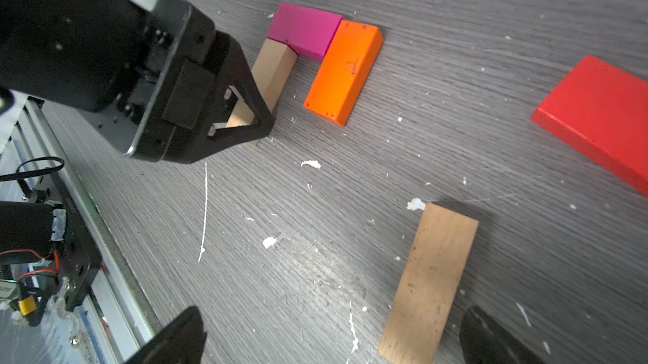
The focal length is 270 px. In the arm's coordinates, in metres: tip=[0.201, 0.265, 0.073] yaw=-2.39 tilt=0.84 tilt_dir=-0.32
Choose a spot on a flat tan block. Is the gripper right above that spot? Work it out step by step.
Flat tan block: pixel (426, 294)
Spot straight below the gripper: (390, 290)
Gap right in the image ≈ 0.023 m
Gap up in the image ≈ 0.002 m
Image right, in the arm's axes = (cos(yaw), sin(yaw)) = (cos(-2.39), sin(-2.39)) = (-0.731, -0.683)
Image up, in the arm's axes = (-sin(yaw), cos(yaw)) = (0.683, -0.731)
Move = gap right × image right + gap up × image up = 0.023 × (-0.731, -0.683) + 0.002 × (0.683, -0.731) = (-0.015, -0.017) m
Goal = tip + move = (0.201, 0.265) + (-0.015, -0.017) = (0.186, 0.248) m
Distance to move = √((-0.015)² + (-0.017)²) = 0.023 m
Lined up (within 0.02 m)? 0.023 ≥ 0.02, so no
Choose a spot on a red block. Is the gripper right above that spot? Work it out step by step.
Red block: pixel (637, 133)
Spot straight below the gripper: (390, 290)
Gap right in the image ≈ 0.106 m
Gap up in the image ≈ 0.064 m
Image right, in the arm's axes = (cos(yaw), sin(yaw)) = (cos(-2.39), sin(-2.39)) = (-0.731, -0.683)
Image up, in the arm's axes = (-sin(yaw), cos(yaw)) = (0.683, -0.731)
Move = gap right × image right + gap up × image up = 0.106 × (-0.731, -0.683) + 0.064 × (0.683, -0.731) = (-0.034, -0.119) m
Goal = tip + move = (0.201, 0.265) + (-0.034, -0.119) = (0.167, 0.146) m
Distance to move = √((-0.034)² + (-0.119)²) = 0.124 m
Lined up (within 0.02 m)? 0.124 ≥ 0.02, so no
